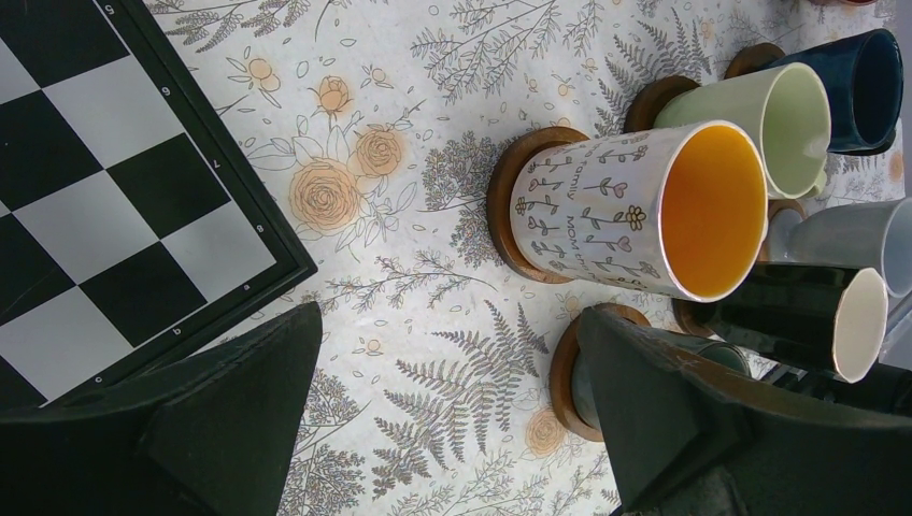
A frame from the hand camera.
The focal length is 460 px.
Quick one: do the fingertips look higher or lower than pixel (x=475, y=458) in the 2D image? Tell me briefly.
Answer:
In the 2D image, the fingertips appear higher than pixel (x=475, y=458).
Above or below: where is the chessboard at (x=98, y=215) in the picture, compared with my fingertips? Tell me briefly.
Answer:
In the picture, the chessboard at (x=98, y=215) is above the fingertips.
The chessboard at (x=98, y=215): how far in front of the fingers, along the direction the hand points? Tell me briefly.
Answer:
5.8 centimeters.
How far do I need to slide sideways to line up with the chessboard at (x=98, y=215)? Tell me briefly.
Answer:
Roughly 15.0 centimeters left for the chessboard at (x=98, y=215).
